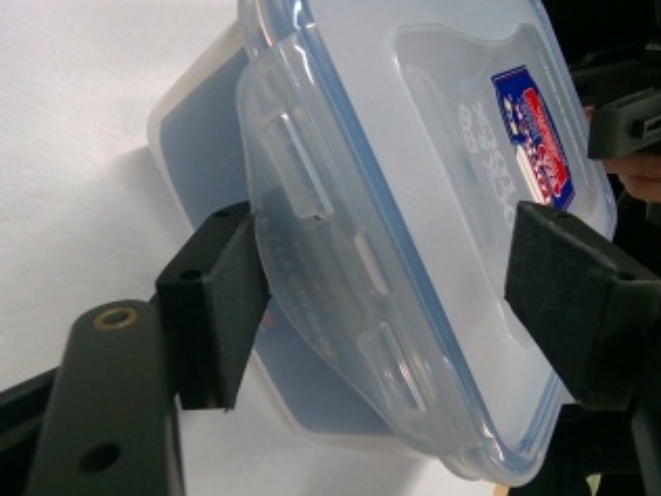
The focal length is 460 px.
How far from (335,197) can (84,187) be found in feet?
0.280

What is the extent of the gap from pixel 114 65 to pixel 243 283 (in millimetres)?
104

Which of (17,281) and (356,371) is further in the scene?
(17,281)

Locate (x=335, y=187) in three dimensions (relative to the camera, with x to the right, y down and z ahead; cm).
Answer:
(0.1, -1.0, 7.4)

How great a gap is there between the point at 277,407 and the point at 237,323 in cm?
7.0

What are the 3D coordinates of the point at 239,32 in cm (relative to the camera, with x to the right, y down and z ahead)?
(-1.5, -3.7, 7.8)

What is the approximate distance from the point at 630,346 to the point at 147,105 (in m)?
0.147

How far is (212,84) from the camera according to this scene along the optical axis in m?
0.090

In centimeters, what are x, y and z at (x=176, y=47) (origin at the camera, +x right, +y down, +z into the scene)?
(-5.5, -7.2, 16.6)

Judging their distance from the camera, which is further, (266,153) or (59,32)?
(59,32)

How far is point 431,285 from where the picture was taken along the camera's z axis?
79mm

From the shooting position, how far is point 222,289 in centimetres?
7.3

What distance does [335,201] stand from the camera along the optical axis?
0.246 ft

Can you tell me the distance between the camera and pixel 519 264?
0.091 m

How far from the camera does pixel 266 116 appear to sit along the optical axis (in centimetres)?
7.6

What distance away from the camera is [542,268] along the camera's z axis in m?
0.083

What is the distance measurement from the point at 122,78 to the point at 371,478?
153 mm

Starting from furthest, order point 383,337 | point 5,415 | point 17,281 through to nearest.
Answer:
point 17,281
point 383,337
point 5,415

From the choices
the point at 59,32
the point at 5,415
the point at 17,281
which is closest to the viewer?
the point at 5,415

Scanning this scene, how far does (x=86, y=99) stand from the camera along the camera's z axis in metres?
0.136

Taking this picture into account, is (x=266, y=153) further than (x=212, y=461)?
No

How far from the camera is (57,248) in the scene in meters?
0.117

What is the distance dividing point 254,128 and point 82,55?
0.096 m
